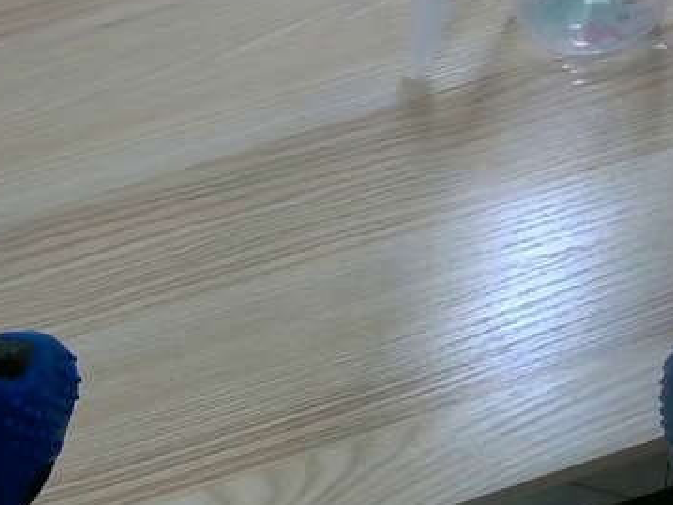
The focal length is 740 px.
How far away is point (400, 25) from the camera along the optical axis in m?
0.419

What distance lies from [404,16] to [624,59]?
4.66 inches

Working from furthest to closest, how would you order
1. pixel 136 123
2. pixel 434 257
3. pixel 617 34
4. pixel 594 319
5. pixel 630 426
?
pixel 136 123
pixel 617 34
pixel 434 257
pixel 594 319
pixel 630 426

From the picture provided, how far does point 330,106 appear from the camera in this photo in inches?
15.23

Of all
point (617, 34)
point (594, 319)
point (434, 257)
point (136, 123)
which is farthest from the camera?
point (136, 123)

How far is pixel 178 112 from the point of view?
401 mm

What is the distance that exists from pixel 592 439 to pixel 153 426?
6.58 inches

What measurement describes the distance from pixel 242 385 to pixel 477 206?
0.131m

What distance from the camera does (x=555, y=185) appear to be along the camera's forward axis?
1.107 ft

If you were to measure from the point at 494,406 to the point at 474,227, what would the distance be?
8.6 cm

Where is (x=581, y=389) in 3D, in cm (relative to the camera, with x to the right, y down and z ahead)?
(9.2, 5.1, 27.6)

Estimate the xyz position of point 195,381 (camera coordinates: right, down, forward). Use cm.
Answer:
(-5.8, 5.3, 29.9)

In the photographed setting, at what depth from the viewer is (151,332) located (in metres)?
0.316

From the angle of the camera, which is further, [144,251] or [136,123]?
[136,123]

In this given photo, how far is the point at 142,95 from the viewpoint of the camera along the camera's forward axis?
16.31 inches

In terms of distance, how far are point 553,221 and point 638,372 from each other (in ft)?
0.254

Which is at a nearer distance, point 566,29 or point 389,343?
point 389,343

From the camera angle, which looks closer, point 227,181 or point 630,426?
point 630,426

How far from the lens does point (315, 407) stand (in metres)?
0.285

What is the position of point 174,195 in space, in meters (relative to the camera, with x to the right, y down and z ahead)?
(-0.079, -0.028, 0.364)

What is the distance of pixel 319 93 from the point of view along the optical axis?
39.5 centimetres

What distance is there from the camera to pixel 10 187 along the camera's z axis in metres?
0.383

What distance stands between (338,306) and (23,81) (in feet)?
0.824
